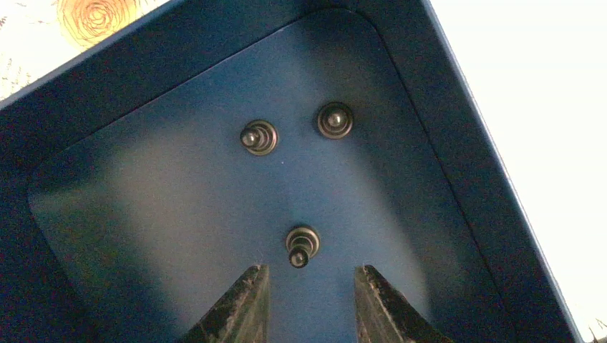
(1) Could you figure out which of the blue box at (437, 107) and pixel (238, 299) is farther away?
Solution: blue box at (437, 107)
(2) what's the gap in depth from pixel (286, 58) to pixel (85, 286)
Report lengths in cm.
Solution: 2.1
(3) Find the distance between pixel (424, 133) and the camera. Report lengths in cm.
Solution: 13.3
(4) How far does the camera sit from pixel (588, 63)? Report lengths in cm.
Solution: 12.5
